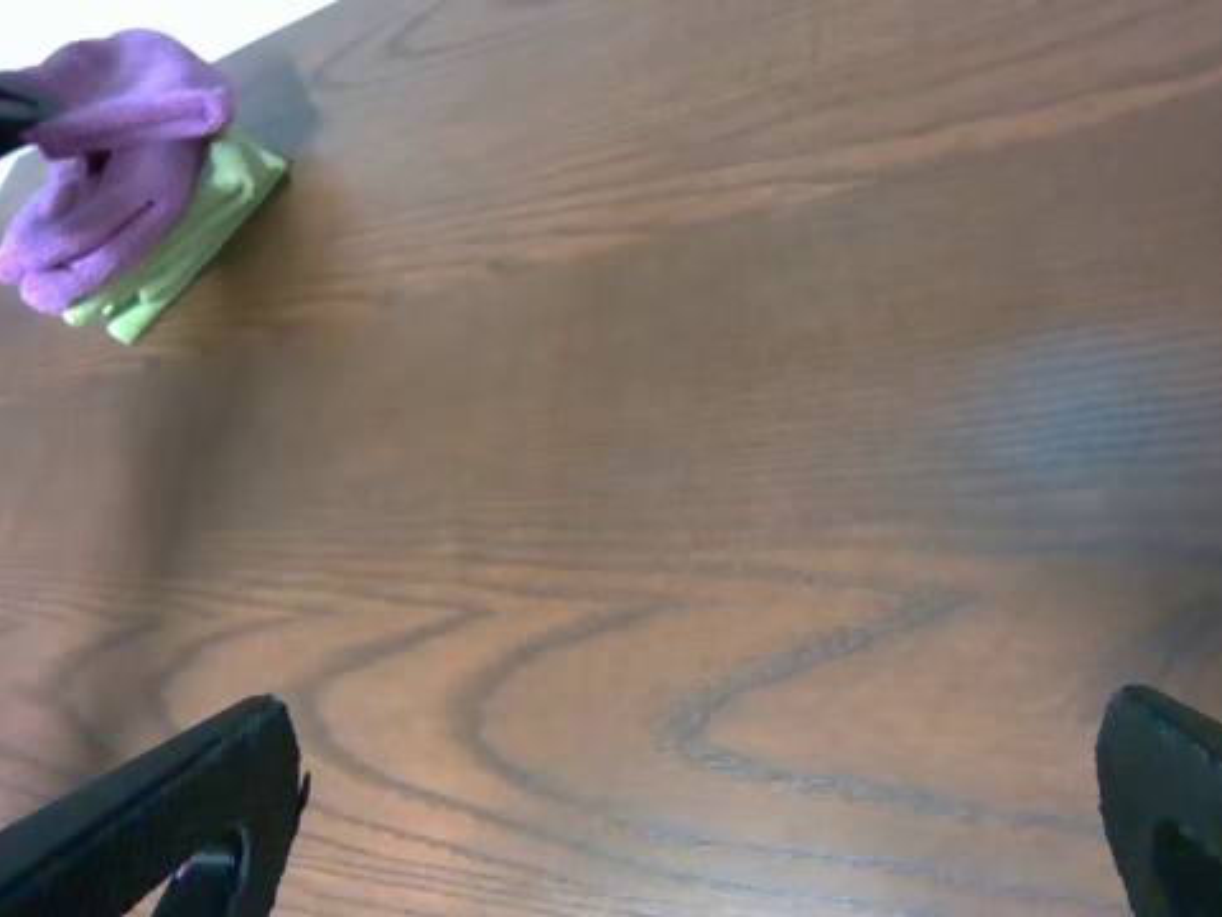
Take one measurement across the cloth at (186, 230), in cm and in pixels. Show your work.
Actual size ≈ 15.9 cm
Opposite edges: (108, 320), (259, 147)
Apparent size = √((259 − 108)² + (320 − 147)²) = 230 px
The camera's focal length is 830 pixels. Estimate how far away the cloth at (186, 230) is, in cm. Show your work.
Depth = focal length × actual size / apparent size = 830 × 15.9 / 230 = 57.4 cm
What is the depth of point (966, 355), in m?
0.294
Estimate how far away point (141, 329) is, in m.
0.580
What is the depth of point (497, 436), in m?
0.382
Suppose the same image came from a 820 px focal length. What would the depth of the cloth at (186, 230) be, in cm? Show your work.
Depth = focal length × actual size / apparent size = 820 × 15.9 / 230 = 56.7 cm
